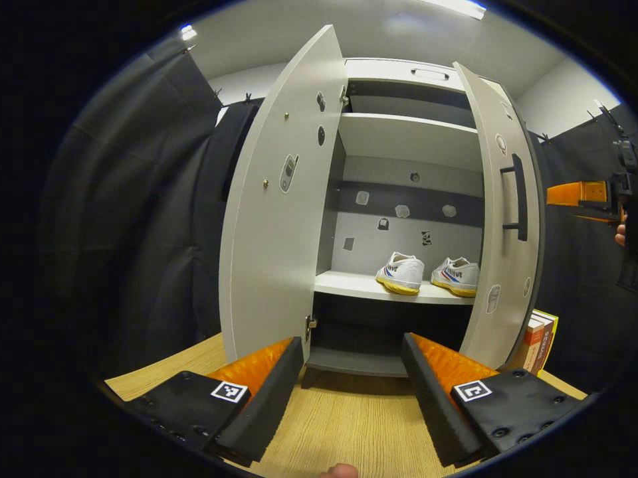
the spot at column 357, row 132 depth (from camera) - 53.6 centimeters.
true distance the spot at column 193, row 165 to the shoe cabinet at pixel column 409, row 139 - 94.1 centimeters.
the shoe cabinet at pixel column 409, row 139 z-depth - 51.4 centimeters.
